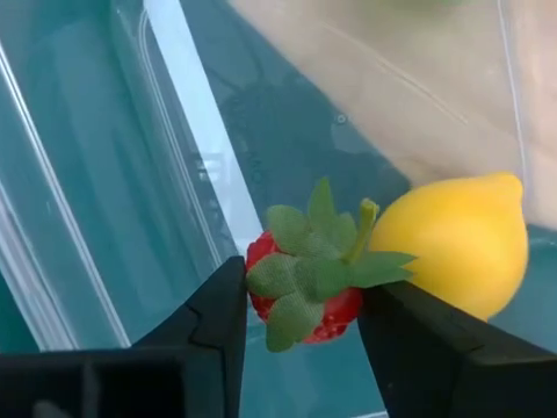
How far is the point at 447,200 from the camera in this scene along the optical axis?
108 mm

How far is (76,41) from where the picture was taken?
132 millimetres

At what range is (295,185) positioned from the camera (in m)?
0.145

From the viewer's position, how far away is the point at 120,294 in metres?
0.154

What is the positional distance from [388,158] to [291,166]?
0.036m

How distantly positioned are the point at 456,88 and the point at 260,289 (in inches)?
4.05

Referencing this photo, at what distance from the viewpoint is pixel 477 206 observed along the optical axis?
10.6 cm

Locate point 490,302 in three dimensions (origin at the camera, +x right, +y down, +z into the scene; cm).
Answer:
(5.7, 2.5, 10.4)

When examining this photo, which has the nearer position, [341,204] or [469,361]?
[469,361]

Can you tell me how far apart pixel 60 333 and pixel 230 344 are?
0.416 ft

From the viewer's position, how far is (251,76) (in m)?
0.137

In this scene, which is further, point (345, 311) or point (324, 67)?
point (324, 67)

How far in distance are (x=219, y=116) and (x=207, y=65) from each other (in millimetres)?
18

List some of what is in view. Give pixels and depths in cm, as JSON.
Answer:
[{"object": "tiny red strawberry", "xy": [306, 294], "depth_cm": 8.6}, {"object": "yellow lemon", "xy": [457, 243], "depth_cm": 10.2}]

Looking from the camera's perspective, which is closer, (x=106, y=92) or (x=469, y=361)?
(x=469, y=361)

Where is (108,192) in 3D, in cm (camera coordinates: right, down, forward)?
(-6.7, -0.7, 14.5)

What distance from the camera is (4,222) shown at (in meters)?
0.144

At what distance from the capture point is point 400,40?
13.3 cm
